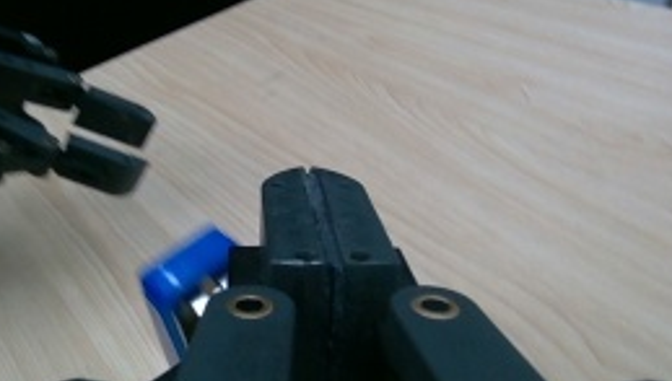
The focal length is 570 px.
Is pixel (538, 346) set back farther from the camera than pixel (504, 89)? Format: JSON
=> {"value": false}
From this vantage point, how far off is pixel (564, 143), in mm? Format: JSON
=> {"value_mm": 370}
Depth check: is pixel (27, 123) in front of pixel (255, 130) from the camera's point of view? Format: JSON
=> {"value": true}
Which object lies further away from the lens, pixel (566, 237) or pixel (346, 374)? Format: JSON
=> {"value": "pixel (566, 237)"}
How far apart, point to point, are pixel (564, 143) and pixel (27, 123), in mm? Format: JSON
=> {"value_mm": 308}
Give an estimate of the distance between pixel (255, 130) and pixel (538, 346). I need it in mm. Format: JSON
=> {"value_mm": 231}
